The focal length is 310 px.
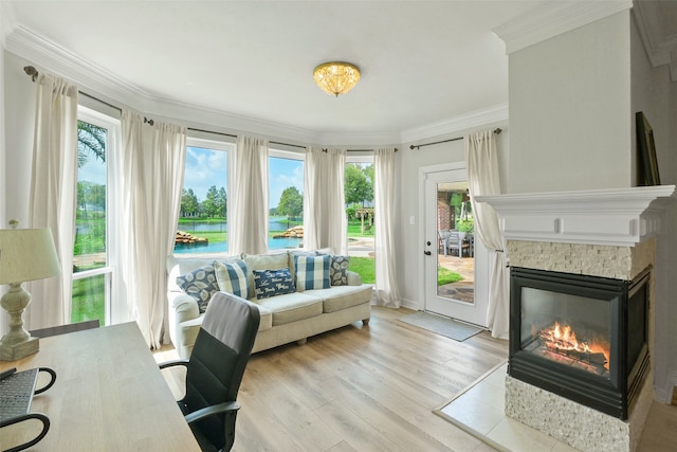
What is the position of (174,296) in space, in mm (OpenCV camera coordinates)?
(-1646, 709, 3125)

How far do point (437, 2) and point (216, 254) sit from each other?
3402mm

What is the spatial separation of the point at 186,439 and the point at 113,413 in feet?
1.05

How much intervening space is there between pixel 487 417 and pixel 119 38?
3.70m

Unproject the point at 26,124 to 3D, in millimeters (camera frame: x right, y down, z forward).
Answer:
(-2237, -729, 2242)

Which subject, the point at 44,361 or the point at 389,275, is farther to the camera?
the point at 389,275

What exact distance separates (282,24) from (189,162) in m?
2.33

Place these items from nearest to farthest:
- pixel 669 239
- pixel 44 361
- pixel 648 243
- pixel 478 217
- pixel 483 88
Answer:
pixel 44 361 → pixel 648 243 → pixel 669 239 → pixel 483 88 → pixel 478 217

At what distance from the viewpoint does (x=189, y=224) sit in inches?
149

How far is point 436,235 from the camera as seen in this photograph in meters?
4.36

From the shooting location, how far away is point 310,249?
15.1ft

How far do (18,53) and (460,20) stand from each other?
9.98 feet

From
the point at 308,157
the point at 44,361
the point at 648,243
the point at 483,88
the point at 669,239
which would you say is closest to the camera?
the point at 44,361

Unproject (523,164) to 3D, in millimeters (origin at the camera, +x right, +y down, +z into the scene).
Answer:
(1252, -416, 2117)

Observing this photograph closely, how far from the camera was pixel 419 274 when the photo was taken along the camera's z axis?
4.55 m

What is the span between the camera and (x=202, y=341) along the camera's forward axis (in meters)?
1.52

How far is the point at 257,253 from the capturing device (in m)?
4.14

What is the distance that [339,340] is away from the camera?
3.54 m

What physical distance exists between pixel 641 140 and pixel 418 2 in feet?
4.98

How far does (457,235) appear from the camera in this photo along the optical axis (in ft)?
13.6

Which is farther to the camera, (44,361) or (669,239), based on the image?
(669,239)

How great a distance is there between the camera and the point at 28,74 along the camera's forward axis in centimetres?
224

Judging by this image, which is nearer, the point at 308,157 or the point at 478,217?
the point at 478,217
